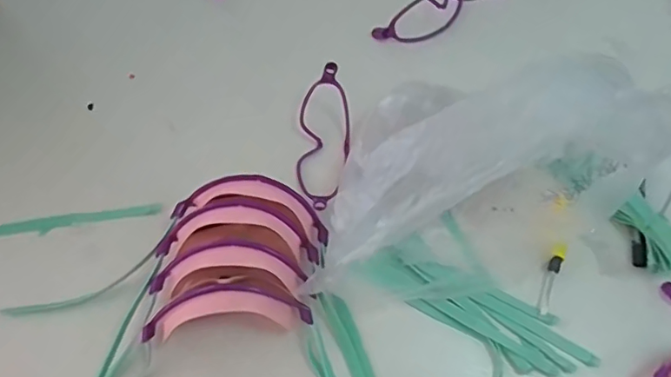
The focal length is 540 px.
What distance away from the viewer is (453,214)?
585mm

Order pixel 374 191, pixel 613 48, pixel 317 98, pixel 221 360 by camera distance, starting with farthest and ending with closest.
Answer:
pixel 613 48 > pixel 317 98 > pixel 221 360 > pixel 374 191

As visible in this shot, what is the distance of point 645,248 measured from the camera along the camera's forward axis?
1.888 feet

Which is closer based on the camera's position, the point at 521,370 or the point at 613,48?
the point at 521,370

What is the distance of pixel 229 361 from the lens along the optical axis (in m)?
0.53

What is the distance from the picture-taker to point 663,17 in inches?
28.84

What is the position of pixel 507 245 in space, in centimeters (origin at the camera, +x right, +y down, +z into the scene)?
(18.1, 6.0, 57.3)

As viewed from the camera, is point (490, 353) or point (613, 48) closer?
point (490, 353)

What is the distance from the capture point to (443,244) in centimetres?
57.4

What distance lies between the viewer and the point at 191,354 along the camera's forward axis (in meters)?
0.52

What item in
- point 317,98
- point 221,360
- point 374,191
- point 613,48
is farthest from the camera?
point 613,48

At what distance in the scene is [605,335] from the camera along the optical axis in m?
0.55

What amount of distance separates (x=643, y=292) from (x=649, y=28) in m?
0.37

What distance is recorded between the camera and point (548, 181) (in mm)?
576

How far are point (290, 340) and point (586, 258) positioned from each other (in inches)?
12.68

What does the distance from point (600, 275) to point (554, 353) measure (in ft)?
0.33

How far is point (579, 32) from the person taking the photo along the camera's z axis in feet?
2.37

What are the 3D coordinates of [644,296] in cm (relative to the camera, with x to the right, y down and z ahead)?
(32.1, 11.2, 56.4)

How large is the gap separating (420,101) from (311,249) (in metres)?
0.19

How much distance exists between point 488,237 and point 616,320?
0.496 ft

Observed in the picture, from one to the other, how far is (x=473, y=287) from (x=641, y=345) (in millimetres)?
176

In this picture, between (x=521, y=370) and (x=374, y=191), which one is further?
(x=521, y=370)

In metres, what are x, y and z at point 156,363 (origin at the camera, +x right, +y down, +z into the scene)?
(-0.170, 0.166, 0.513)
